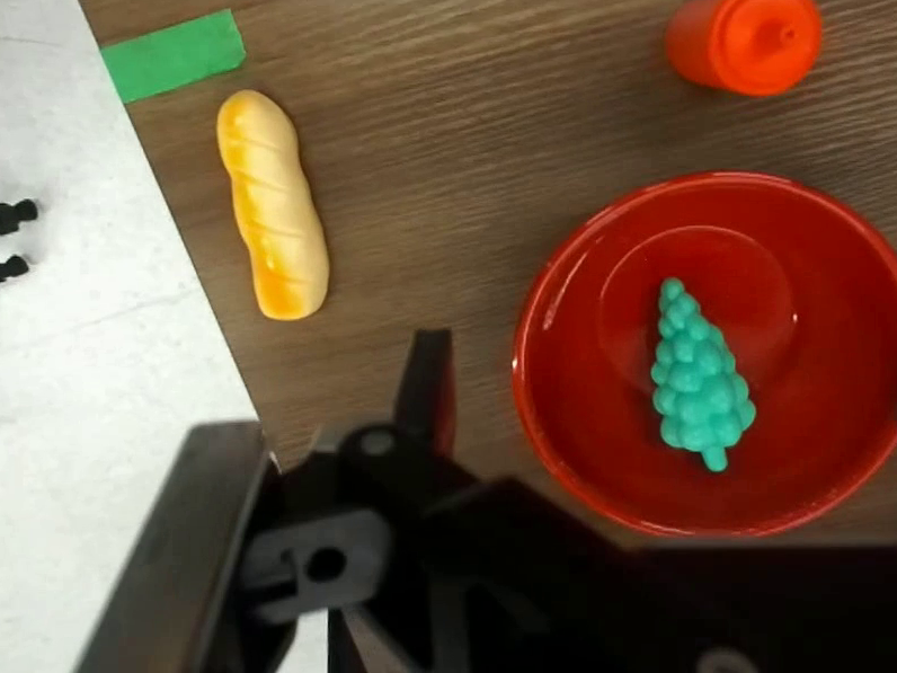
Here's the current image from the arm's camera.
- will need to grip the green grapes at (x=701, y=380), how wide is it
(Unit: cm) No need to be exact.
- I'd say 4 cm.
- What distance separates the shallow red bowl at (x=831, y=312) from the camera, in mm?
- The shallow red bowl at (x=831, y=312) sits about 365 mm away.
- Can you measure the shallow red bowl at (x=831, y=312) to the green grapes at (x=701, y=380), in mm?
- It's about 65 mm.
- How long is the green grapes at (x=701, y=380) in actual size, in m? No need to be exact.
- Around 0.09 m, longest side.
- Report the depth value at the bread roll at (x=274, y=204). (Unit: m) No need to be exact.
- It's roughly 0.35 m from the lens.
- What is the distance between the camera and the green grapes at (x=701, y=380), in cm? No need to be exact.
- About 36 cm.
